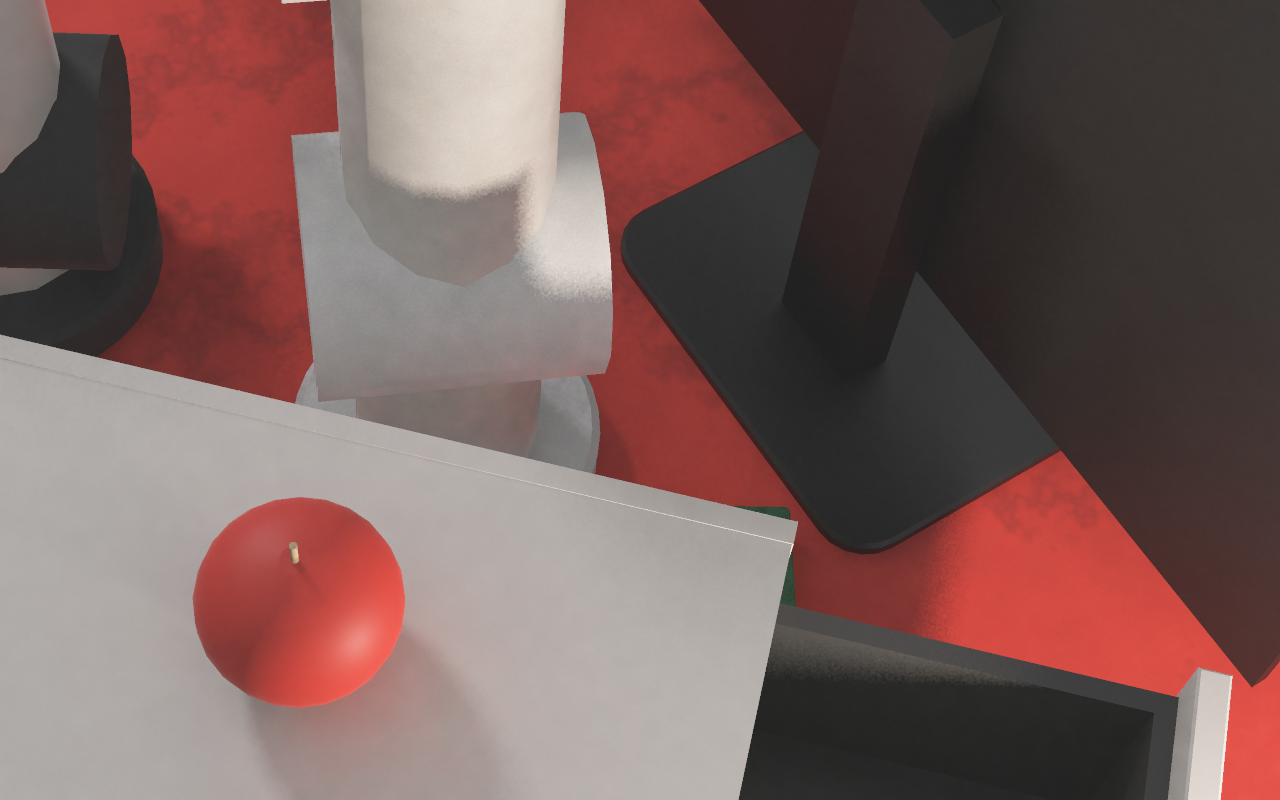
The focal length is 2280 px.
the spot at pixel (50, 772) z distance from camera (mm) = 717
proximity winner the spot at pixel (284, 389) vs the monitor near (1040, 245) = monitor near (1040, 245)
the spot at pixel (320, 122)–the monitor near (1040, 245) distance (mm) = 415
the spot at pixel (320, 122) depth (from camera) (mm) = 1189
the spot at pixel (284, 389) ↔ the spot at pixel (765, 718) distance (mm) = 347
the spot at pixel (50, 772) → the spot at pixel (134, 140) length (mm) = 527
